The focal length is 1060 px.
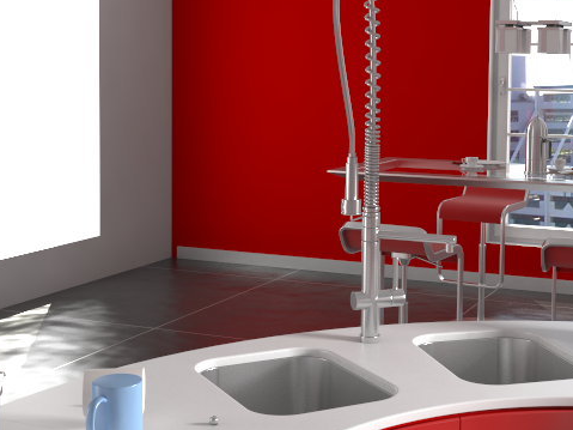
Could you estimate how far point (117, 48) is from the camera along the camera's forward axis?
24.7ft

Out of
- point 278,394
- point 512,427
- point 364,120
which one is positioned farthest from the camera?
point 364,120

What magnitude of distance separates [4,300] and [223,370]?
182 inches

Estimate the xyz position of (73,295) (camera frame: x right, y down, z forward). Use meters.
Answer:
(-1.36, 0.51, 7.04)

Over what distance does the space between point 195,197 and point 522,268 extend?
8.43 feet

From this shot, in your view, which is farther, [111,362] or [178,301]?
[178,301]

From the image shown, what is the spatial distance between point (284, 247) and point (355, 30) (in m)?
1.69

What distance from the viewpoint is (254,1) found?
7.76 meters

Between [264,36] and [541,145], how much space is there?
10.7 ft

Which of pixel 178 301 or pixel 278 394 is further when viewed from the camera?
pixel 178 301

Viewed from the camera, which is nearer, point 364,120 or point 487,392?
point 487,392

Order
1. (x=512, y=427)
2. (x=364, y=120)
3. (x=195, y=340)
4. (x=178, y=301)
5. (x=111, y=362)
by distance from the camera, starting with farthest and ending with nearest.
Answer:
1. (x=364, y=120)
2. (x=178, y=301)
3. (x=195, y=340)
4. (x=111, y=362)
5. (x=512, y=427)

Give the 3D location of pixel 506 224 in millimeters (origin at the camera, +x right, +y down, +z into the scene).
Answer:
(1518, 69, 7248)

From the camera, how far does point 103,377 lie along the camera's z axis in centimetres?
180

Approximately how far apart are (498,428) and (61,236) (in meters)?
5.77

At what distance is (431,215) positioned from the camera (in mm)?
7357

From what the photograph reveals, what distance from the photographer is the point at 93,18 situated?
24.0ft

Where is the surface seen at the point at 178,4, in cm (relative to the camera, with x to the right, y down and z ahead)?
(-81, -159, 805)

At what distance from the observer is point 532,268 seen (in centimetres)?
708

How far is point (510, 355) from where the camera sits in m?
2.58

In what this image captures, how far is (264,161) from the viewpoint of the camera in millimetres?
7886

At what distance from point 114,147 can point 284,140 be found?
121cm

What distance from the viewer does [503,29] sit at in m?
4.89
